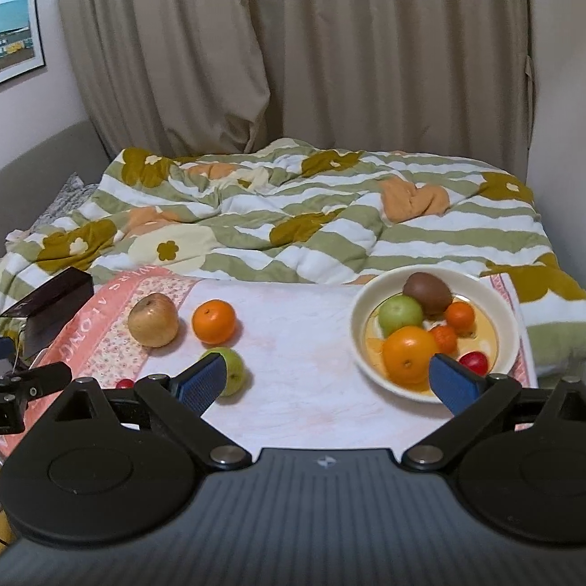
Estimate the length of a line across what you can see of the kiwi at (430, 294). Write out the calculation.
True size ≈ 6.0 cm
Endpoints: (410, 275), (445, 309)
Size in pixels = √((445 − 410)² + (309 − 275)²) = 49 px
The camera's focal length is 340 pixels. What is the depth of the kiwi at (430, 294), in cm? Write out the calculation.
Distance from the camera = focal length × true size ÷ size in pixels = 340 × 6.0 ÷ 49 = 41.6 cm
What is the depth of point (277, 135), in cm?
144.7
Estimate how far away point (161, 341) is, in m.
0.390
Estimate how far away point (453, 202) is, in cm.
94.2
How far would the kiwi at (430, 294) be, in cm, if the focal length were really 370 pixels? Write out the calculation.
Distance from the camera = focal length × true size ÷ size in pixels = 370 × 6.0 ÷ 49 = 45.3 cm
